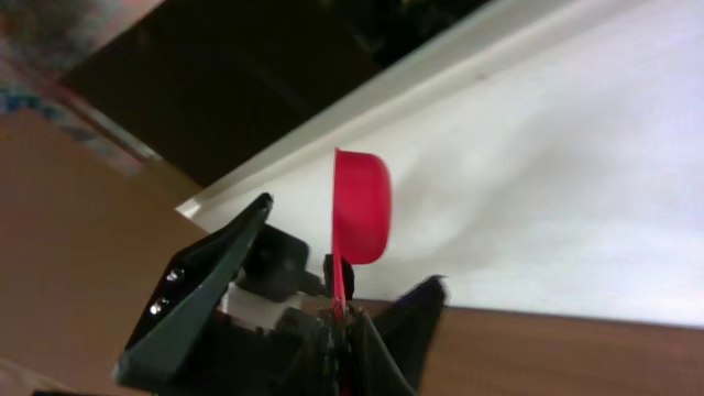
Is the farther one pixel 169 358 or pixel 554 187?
pixel 554 187

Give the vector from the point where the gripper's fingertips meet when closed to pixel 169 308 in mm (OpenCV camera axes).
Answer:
(-67, 7, 38)

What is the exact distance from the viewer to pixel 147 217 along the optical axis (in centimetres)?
81.8

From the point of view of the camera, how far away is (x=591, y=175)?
284 millimetres

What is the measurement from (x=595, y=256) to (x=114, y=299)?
0.806 metres

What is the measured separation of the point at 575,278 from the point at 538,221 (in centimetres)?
10.6

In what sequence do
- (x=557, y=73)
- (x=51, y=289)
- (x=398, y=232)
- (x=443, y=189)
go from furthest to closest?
(x=51, y=289) → (x=398, y=232) → (x=443, y=189) → (x=557, y=73)

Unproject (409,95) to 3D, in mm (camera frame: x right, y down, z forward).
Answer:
(52, -88, 307)

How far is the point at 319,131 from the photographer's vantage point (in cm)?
42.4

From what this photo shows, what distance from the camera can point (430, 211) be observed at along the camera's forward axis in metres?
0.428

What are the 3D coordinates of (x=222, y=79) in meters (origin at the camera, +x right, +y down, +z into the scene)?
(-0.239, -0.223, 0.674)

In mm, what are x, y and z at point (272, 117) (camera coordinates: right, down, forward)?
(-152, -159, 708)

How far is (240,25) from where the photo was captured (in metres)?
0.616

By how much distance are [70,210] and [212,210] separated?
0.879ft

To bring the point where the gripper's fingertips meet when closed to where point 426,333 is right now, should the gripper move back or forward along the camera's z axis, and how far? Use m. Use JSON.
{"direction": "forward", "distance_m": 0.072}

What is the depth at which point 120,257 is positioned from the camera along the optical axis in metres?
0.740

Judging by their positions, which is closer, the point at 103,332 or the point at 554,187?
the point at 554,187

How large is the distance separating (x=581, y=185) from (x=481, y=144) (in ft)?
0.288

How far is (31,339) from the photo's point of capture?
58.6 centimetres

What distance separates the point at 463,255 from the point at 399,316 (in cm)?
31.5

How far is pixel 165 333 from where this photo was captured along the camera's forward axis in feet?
0.425

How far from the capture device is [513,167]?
314 millimetres

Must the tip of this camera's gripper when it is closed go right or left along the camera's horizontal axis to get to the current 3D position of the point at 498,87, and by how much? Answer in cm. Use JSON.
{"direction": "right", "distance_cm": 11.0}

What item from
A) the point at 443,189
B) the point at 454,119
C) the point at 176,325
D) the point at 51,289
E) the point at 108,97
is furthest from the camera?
the point at 108,97

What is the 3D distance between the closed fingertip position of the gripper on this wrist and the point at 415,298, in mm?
91

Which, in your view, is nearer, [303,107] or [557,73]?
[557,73]

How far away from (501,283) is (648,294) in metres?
0.157
